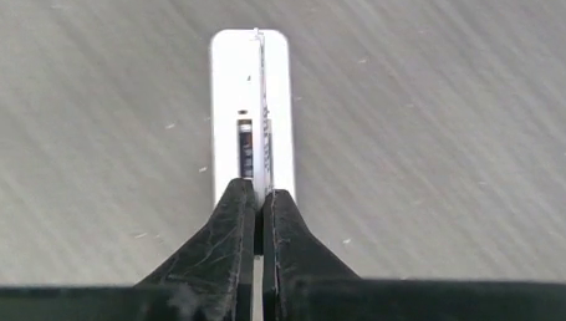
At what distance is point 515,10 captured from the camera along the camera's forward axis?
393 millimetres

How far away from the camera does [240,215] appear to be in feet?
0.38

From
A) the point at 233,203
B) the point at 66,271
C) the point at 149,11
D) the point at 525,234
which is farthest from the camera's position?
the point at 525,234

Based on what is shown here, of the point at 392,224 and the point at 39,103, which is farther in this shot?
the point at 392,224

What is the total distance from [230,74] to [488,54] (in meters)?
0.19

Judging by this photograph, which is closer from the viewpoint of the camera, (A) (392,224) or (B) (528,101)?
(A) (392,224)

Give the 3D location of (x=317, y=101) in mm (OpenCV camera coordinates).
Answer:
(23, -40, 362)

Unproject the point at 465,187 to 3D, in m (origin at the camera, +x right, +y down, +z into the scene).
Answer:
(0.125, 0.018, 0.372)

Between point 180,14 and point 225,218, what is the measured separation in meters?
0.27

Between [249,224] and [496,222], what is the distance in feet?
1.00

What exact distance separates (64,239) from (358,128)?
7.91 inches

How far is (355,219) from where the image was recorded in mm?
357

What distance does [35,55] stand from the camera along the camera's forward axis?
33.5 cm

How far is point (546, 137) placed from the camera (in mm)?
386

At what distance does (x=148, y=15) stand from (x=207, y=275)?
299 millimetres

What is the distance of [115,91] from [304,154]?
129 millimetres

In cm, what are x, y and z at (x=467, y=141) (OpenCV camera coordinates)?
(12.8, -1.4, 37.6)

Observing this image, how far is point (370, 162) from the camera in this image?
0.36 meters

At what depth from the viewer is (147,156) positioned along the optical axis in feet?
1.11

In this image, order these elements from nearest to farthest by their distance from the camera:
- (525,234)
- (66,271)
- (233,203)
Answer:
1. (233,203)
2. (66,271)
3. (525,234)

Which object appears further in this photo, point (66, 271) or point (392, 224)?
point (392, 224)

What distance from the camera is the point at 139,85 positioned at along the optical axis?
34.4 centimetres

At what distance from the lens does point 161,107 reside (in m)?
0.34
